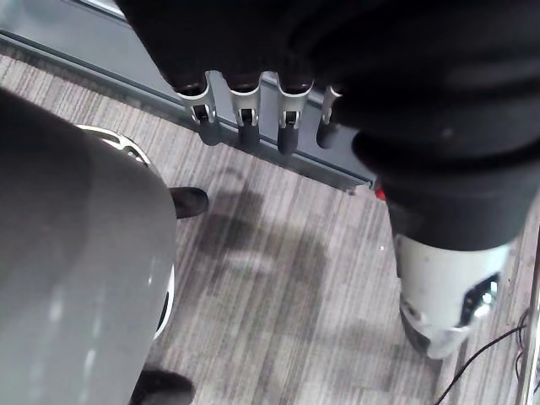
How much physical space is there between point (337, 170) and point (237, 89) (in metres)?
0.434

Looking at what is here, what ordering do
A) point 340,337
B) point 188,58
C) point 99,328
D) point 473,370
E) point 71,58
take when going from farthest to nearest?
point 473,370 → point 340,337 → point 71,58 → point 99,328 → point 188,58

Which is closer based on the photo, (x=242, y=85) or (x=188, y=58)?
(x=188, y=58)

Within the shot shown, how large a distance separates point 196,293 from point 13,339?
49.2cm

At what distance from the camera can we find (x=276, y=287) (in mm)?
623

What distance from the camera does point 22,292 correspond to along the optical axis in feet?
0.379

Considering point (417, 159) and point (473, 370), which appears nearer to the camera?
point (417, 159)

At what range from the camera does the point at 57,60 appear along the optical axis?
0.419 m

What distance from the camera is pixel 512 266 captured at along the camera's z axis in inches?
31.04

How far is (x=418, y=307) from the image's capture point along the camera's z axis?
0.103 m

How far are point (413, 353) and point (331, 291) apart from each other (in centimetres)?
30.2

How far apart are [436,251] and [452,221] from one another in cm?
1.5

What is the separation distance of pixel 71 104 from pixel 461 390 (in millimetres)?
1225

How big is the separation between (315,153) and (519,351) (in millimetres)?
916

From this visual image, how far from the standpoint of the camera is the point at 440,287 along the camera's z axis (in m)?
0.091

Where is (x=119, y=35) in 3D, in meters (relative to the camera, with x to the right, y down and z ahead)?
(-0.270, -0.298, 0.436)

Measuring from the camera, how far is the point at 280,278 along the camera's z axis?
2.054 ft

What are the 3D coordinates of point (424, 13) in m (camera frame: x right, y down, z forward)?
(0.027, -0.036, 0.047)

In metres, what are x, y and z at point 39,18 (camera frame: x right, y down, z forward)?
(-0.386, -0.311, 0.404)

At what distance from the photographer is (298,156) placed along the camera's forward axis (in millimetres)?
520

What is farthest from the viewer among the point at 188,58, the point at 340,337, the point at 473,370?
the point at 473,370

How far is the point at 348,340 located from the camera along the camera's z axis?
2.161 ft

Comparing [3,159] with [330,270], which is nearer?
[3,159]
